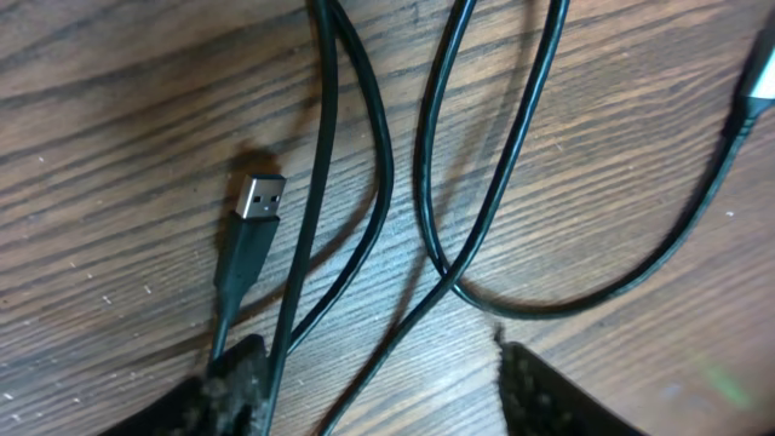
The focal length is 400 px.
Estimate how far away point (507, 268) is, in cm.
15.6
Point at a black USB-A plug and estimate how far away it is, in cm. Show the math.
Pixel: (251, 225)
Edges: (219, 258), (259, 273)
Size in pixels = sqrt((259 - 219)**2 + (273 - 258)**2) = 43 px
Real size ~ 1.3 cm
Depth = focal length * real size / size in pixels = 400 * 1.3 / 43 = 12.1 cm
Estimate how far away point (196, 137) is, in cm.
10.9
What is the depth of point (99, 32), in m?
0.093
